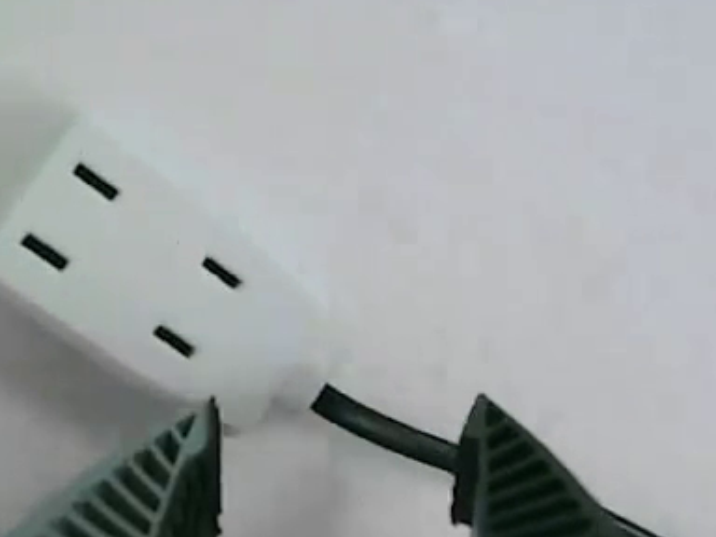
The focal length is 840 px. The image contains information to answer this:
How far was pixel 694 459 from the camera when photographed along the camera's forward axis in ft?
0.57

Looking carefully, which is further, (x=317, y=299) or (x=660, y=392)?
(x=660, y=392)

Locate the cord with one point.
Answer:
[390,433]

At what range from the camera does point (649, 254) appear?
0.563 ft

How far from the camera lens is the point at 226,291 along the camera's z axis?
13.4 cm

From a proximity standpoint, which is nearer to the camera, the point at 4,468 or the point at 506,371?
the point at 4,468

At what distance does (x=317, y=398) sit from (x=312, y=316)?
0.65 inches

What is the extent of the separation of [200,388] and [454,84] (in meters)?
0.07

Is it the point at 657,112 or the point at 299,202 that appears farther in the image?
the point at 657,112

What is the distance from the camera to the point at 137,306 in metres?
0.13

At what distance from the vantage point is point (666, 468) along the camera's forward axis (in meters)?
0.17

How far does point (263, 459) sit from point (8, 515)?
4.4 cm

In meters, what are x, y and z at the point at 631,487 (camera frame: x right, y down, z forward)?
(0.052, 0.042, 0.168)

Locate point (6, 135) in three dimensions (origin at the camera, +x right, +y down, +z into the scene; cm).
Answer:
(-5.9, -2.2, 13.6)

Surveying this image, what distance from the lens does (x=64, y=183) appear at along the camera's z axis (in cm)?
12.6

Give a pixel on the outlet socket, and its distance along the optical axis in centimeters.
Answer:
[148, 275], 13.0 centimeters

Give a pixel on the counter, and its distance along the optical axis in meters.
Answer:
(511, 51), 0.164 meters

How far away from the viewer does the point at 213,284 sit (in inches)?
5.24

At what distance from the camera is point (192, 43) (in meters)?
0.15
